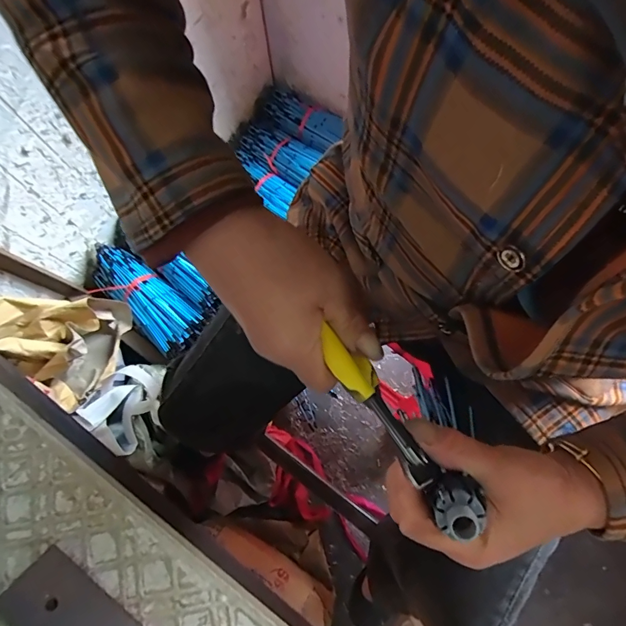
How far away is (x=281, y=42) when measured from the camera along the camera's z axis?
3.062 feet

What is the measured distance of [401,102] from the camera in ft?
0.596

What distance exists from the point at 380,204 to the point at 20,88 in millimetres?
634

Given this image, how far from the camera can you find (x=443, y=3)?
14.3 centimetres

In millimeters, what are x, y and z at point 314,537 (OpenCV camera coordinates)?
(3, 496, 898)

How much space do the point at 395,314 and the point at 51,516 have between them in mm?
306

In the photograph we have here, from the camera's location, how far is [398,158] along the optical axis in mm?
214

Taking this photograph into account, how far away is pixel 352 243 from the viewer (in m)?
0.397

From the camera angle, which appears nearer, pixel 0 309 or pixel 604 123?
pixel 604 123

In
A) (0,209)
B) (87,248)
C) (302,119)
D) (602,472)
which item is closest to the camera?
(602,472)

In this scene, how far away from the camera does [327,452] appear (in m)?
0.972

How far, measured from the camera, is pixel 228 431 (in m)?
0.464

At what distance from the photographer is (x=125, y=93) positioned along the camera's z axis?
182 millimetres

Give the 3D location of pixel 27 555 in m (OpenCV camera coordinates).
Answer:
(-0.168, 0.143, 0.239)

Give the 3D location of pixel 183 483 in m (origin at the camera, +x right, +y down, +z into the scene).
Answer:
(-0.265, 0.347, 0.829)

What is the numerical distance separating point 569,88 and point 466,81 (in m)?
0.034

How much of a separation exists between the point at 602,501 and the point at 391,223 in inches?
8.34

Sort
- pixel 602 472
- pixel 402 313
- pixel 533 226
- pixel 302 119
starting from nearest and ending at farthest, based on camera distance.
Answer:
pixel 533 226
pixel 602 472
pixel 402 313
pixel 302 119

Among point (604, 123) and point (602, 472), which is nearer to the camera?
point (604, 123)

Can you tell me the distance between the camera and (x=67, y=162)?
2.439 ft

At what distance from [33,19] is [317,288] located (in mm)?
174

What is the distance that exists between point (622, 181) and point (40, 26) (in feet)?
0.811

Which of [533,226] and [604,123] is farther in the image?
[533,226]
